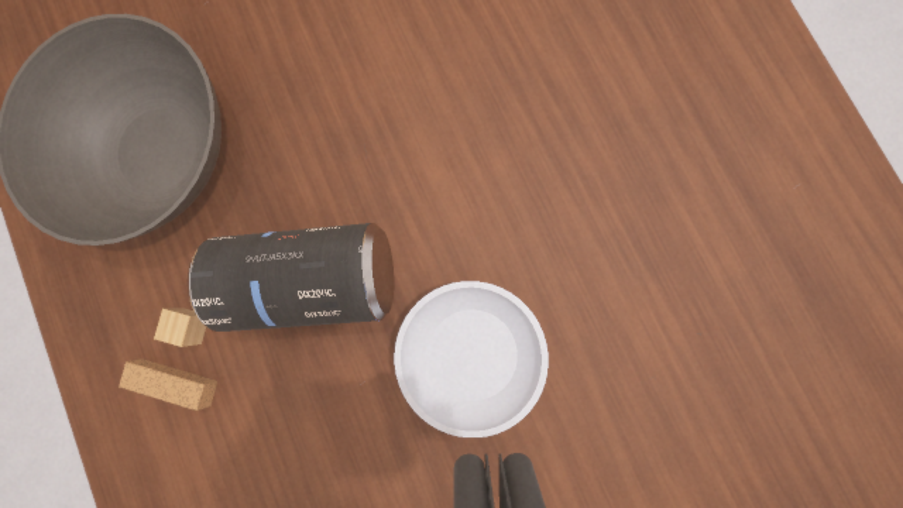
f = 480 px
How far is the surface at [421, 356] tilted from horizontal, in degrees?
~34°
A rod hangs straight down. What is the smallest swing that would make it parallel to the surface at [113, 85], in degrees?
~44°
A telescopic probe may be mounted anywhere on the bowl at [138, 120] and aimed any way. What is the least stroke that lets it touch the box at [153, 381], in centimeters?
~9 centimeters
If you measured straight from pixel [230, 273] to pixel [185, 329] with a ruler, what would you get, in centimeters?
~8 centimeters
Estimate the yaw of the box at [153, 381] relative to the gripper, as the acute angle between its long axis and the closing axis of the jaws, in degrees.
~15°
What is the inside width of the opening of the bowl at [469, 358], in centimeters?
~9 centimeters
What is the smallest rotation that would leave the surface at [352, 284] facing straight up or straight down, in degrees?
~16°
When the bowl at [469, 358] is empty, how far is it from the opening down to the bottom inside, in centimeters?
~2 centimeters
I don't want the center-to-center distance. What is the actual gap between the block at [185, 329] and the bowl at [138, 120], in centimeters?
~5 centimeters
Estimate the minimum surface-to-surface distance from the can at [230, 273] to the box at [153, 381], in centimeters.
~5 centimeters
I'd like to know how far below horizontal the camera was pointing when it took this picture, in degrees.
~81°
